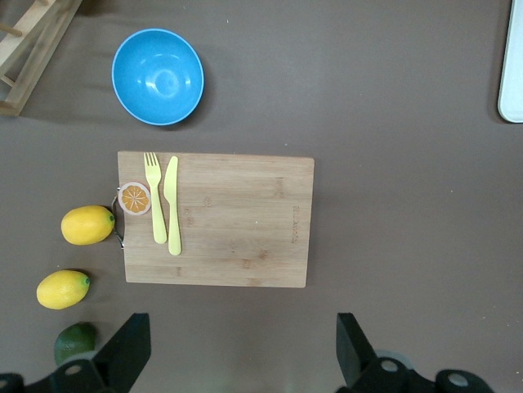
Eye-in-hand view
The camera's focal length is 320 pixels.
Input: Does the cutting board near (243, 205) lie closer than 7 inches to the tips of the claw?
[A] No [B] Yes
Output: [A]
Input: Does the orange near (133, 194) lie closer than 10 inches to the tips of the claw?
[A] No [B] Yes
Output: [A]
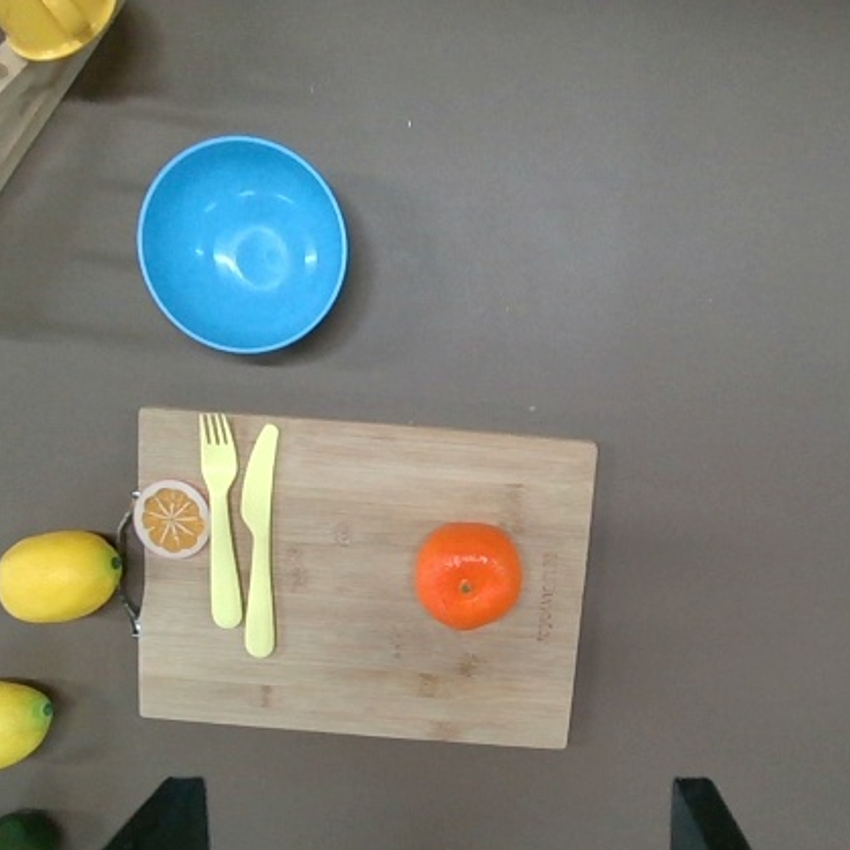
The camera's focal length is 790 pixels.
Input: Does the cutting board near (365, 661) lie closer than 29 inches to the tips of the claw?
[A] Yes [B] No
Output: [A]
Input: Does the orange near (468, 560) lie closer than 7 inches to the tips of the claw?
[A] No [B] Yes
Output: [A]
